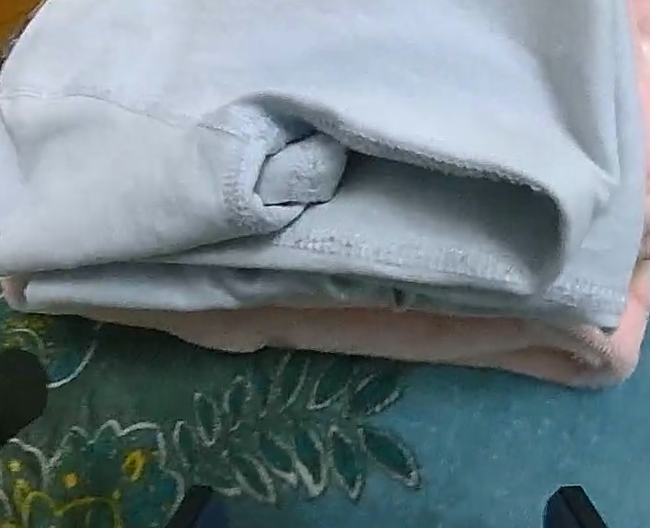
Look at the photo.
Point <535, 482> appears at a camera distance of 188 mm.
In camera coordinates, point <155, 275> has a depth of 203 mm.
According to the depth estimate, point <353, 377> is 238 mm from the camera.
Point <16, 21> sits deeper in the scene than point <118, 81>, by 379 mm.
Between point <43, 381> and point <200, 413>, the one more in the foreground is point <43, 381>.
